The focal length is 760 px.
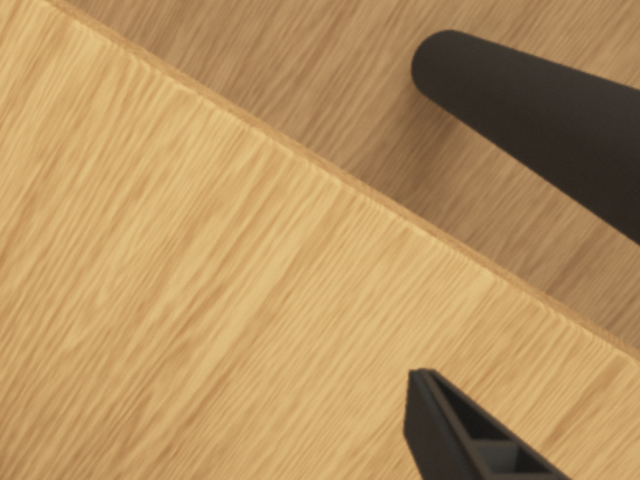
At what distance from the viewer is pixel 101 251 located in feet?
0.95

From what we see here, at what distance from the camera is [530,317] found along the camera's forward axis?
324 millimetres

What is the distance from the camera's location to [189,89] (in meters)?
0.28

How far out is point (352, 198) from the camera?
296 mm

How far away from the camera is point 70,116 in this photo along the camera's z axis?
270mm

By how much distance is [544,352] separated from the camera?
33.0 cm
